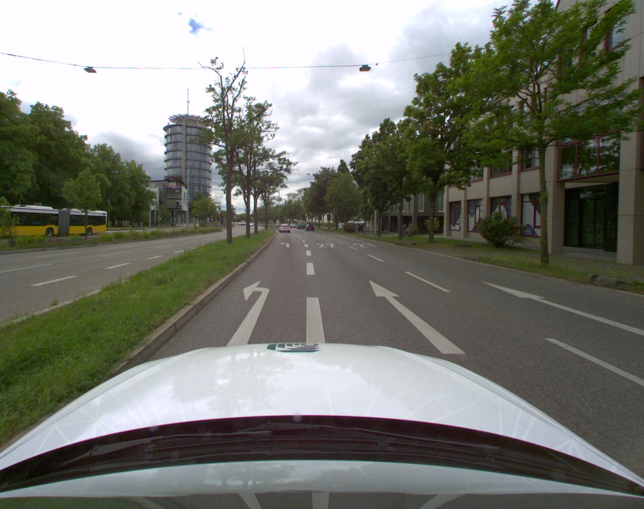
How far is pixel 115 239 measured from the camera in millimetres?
26519

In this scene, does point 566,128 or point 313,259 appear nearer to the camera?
point 566,128

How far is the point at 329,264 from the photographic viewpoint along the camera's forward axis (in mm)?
12096

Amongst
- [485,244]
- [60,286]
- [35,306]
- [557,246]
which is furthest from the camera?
[485,244]

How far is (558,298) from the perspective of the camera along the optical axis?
6910 millimetres

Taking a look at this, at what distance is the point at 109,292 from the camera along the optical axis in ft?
17.2

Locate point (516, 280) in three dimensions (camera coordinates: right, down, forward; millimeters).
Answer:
(4996, 627, 8962)

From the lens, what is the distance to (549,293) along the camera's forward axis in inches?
293

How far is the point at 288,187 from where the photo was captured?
34.3m

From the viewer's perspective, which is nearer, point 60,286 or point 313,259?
point 60,286

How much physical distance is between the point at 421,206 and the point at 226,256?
39625 mm

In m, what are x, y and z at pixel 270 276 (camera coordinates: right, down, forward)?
(-1.50, 0.61, 9.04)

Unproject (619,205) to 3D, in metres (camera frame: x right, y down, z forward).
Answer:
(11.21, -1.91, 13.23)

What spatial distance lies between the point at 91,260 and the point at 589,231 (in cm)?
2699

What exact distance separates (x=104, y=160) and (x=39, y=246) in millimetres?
46034

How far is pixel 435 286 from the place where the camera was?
786cm

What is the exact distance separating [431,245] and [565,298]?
14593 mm

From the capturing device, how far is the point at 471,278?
9214mm

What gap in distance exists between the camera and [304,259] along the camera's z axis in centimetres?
1366

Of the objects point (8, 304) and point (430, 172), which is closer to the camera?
point (8, 304)

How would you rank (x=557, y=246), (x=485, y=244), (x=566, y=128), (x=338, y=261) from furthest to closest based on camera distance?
(x=485, y=244)
(x=557, y=246)
(x=338, y=261)
(x=566, y=128)

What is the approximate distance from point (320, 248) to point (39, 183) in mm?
37410

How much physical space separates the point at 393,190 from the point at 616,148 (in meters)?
19.7
